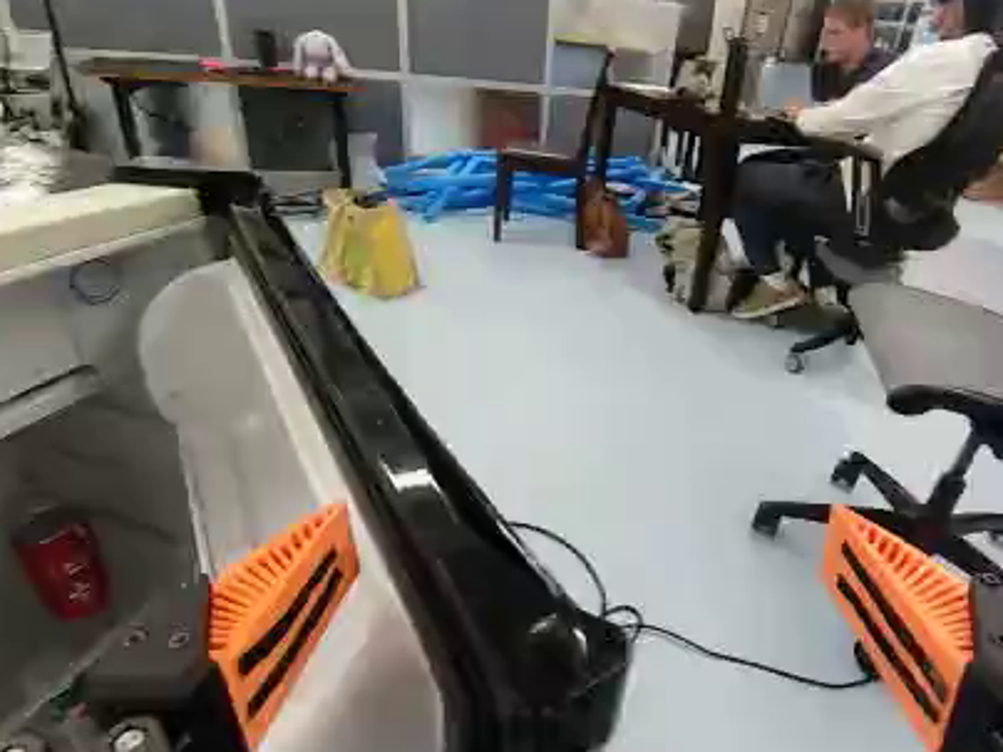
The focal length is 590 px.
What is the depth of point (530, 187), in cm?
346.1
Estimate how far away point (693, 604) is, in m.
1.18
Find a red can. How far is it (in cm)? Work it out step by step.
Position in the image: (55, 544)
Opposite edges: (42, 507), (83, 617)
Apparent span = sqrt((83 - 42)^2 + (617 - 507)^2) = 117 px
Physical span: about 11.1 cm
Distance from the camera = focal length * physical span / apparent span = 590 * 11.1 / 117 = 56.0 cm
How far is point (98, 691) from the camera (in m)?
0.10
